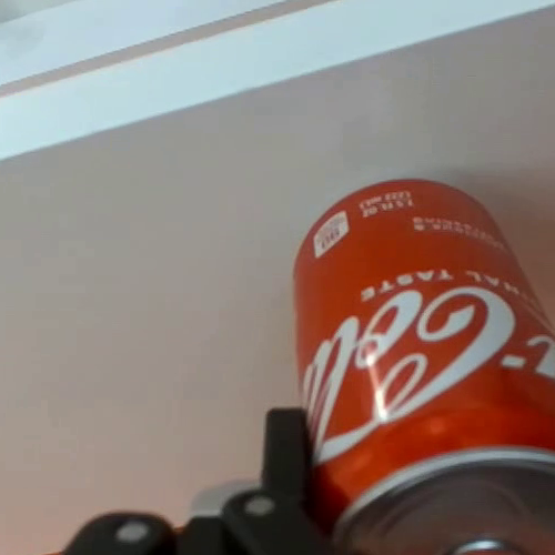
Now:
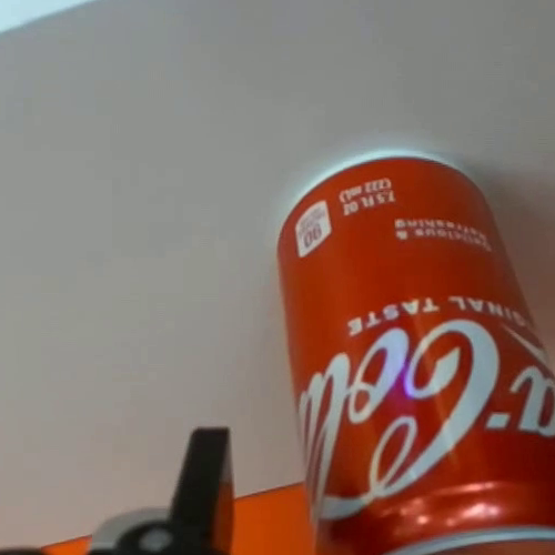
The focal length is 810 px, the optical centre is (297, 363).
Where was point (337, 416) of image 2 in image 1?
moved
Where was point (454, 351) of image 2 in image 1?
moved
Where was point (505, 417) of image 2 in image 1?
moved
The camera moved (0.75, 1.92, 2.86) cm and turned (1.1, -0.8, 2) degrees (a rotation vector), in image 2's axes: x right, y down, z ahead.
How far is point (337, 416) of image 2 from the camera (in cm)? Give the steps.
Same point in image 1: it moved, so can't triangulate
Depth by eye ≈ 16.1 cm
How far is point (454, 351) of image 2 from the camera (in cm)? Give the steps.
Same point in image 1: it moved, so can't triangulate
Depth by eye ≈ 15.6 cm
